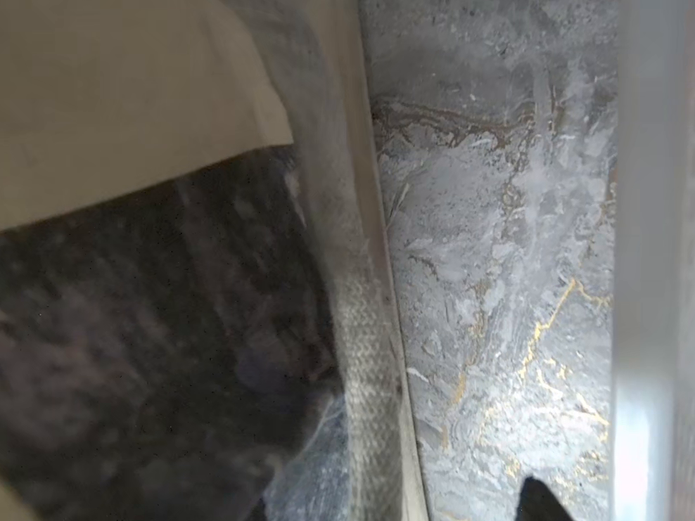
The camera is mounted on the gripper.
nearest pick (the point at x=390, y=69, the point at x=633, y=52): point at x=633, y=52
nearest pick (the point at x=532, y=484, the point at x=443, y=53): point at x=532, y=484
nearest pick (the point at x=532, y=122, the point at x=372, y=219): point at x=532, y=122
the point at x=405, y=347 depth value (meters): 0.263
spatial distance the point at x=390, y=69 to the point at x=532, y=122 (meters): 0.075
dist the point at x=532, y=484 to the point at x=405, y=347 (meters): 0.169
